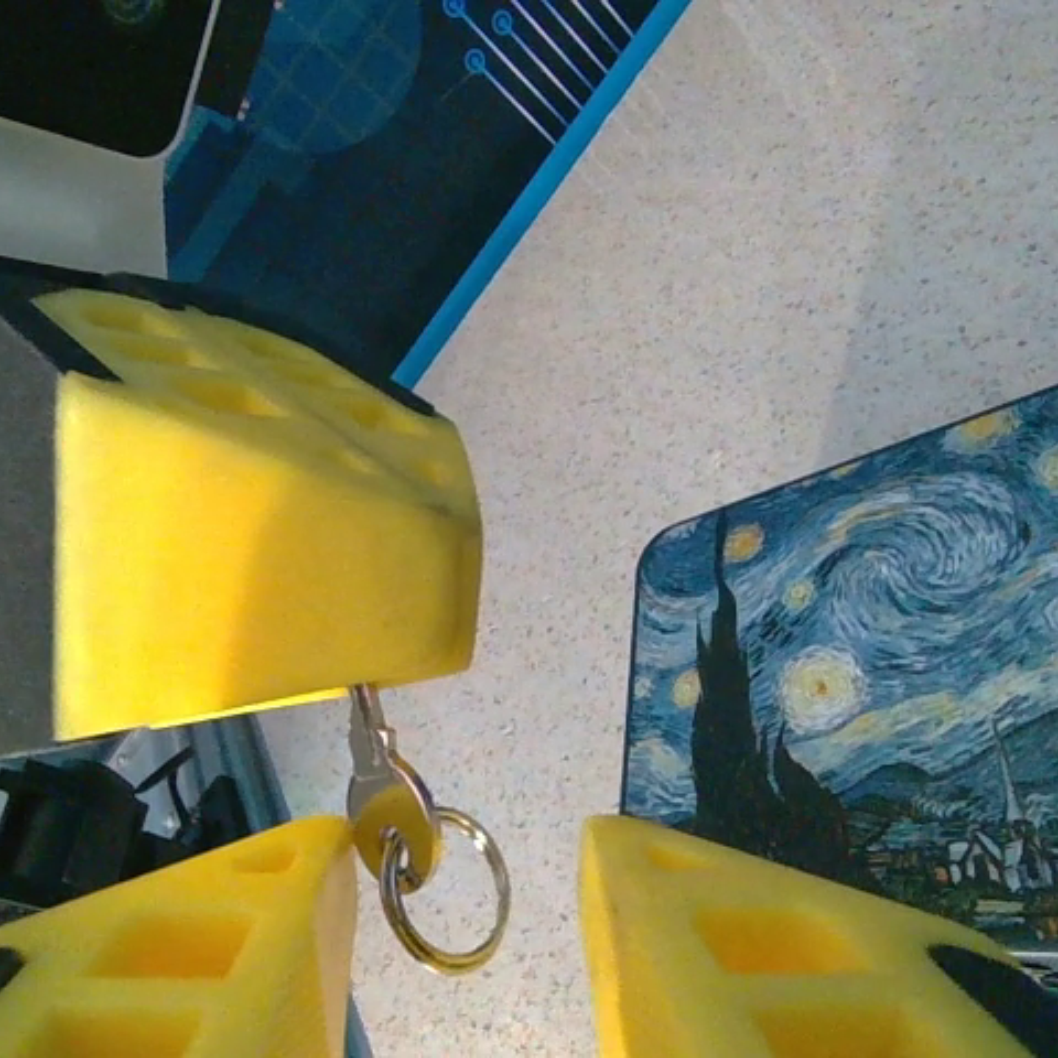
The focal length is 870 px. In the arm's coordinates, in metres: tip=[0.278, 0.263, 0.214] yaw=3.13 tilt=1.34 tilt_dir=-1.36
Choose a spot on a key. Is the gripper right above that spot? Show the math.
Key: pixel (389, 799)
Going straight down, the gripper lands at: (465, 858)
Gap right in the image: about -0.003 m
Gap up in the image: about 0.005 m
Image right, in the arm's axes = (cos(yaw), sin(yaw)) = (cos(3.13), sin(3.13)) = (-1.000, 0.012)
Image up, in the arm's axes = (-sin(yaw), cos(yaw)) = (-0.012, -1.000)
Move = gap right * image right + gap up * image up = -0.003 * (-1.000, 0.012) + 0.005 * (-0.012, -1.000) = (0.003, -0.005) m
Goal = tip + move = (0.278, 0.263) + (0.003, -0.005) = (0.281, 0.258) m
Length of the move = sqrt(0.003^2 + (-0.005)^2) = 0.006 m
Lined up (within 0.02 m)? 0.006 < 0.02, so yes
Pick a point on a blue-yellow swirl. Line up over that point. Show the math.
Blue-yellow swirl: pixel (913, 640)
Going straight down, the gripper lands at: (465, 858)
Gap right in the image: about 0.026 m
Gap up in the image: about 0.086 m
Image right, in the arm's axes = (cos(yaw), sin(yaw)) = (cos(3.13), sin(3.13)) = (-1.000, 0.012)
Image up, in the arm's axes = (-sin(yaw), cos(yaw)) = (-0.012, -1.000)
Move = gap right * image right + gap up * image up = 0.026 * (-1.000, 0.012) + 0.086 * (-0.012, -1.000) = (-0.027, -0.086) m
Goal = tip + move = (0.278, 0.263) + (-0.027, -0.086) = (0.251, 0.177) m
Length of the move = sqrt((-0.027)^2 + (-0.086)^2) = 0.090 m
Lined up already (within 0.02 m)? 0.090 >= 0.02, so no
